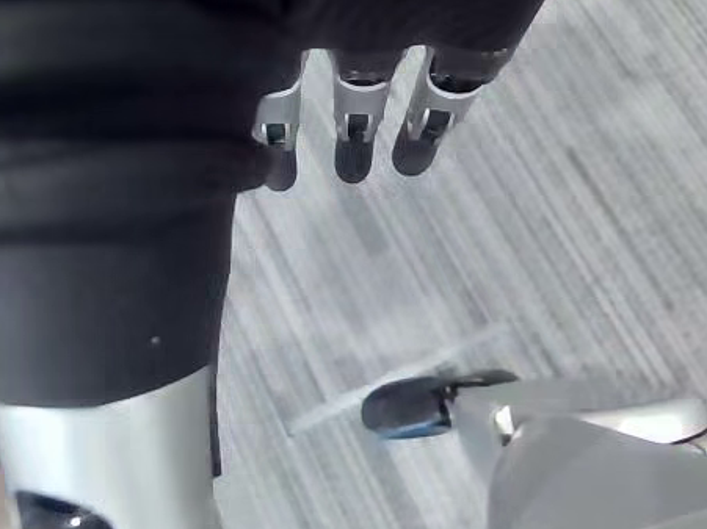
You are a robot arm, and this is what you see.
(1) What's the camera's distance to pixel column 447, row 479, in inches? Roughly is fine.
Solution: 22 inches.
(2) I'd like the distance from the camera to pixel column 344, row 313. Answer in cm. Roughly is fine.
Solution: 62 centimetres.
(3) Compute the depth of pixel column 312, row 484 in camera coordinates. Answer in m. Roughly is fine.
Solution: 0.60 metres.
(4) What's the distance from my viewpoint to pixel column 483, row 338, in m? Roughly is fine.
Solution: 0.59 metres.
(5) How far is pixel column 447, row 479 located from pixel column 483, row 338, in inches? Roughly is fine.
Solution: 7 inches.
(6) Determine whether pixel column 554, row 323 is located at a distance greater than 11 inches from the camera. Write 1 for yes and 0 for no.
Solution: 1
